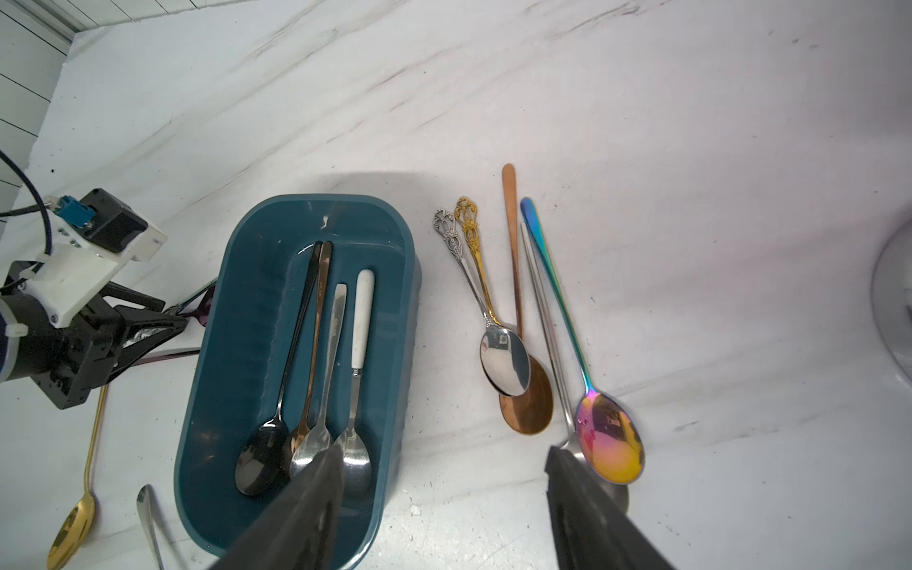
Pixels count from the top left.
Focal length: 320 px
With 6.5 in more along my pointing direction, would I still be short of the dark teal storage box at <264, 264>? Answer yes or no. Yes.
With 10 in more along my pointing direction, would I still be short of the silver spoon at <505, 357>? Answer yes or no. No.
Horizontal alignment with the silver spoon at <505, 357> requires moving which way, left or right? To center on the silver spoon at <505, 357>, the arm must translate right.
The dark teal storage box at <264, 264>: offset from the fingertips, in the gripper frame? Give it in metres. The TCP reaches the dark teal storage box at <264, 264> after a tool-frame translation of 0.167 m to the left, 0.027 m down and 0.206 m forward.
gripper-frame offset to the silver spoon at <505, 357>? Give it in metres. Using the gripper's own axes, the move from the fingertips to the silver spoon at <505, 357> is 0.044 m to the right, 0.064 m down and 0.129 m forward.
